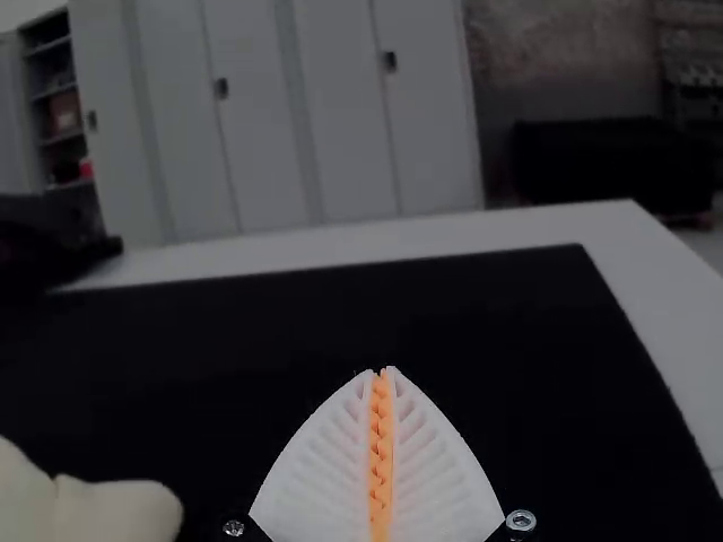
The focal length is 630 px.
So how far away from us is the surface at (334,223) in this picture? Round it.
373 centimeters
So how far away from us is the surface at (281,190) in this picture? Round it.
369 centimeters
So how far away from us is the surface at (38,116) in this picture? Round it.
382 centimeters
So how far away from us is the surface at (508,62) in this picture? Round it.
373 centimeters
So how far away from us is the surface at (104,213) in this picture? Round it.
336 centimeters
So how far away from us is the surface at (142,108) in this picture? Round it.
355 centimeters
